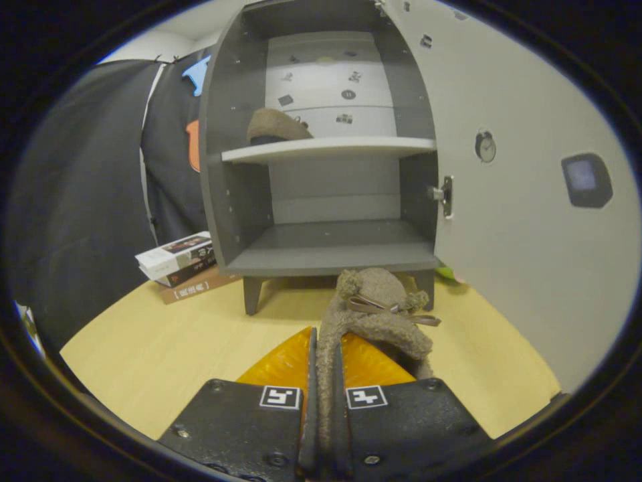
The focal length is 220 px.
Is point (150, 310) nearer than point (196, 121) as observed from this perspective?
Yes

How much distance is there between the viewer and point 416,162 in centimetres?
39.7

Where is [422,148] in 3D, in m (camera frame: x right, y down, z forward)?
(0.164, -0.173, 0.299)

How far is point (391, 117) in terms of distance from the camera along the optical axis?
0.467 m

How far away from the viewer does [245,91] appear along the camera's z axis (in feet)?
1.196

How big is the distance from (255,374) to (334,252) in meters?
0.298

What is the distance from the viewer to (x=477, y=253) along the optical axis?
0.201 meters

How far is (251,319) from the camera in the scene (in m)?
0.373

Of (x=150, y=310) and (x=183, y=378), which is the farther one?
(x=150, y=310)

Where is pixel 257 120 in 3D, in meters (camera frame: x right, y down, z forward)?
(-0.103, -0.227, 0.299)

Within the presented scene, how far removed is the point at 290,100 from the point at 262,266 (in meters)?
0.507

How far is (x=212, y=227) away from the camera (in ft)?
1.050

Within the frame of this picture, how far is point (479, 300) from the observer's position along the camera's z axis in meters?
0.359

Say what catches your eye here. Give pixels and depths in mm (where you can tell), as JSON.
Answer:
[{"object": "empty bottom shelf", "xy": [336, 250], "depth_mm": 373}, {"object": "shoe cabinet", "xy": [228, 167], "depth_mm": 348}, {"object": "door", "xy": [523, 201]}, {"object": "fuzzy slipper", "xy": [375, 308]}]

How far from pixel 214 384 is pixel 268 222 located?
0.506m

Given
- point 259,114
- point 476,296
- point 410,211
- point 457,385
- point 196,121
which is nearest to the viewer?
point 457,385

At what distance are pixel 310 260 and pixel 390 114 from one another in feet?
1.566

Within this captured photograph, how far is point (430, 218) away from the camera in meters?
0.363
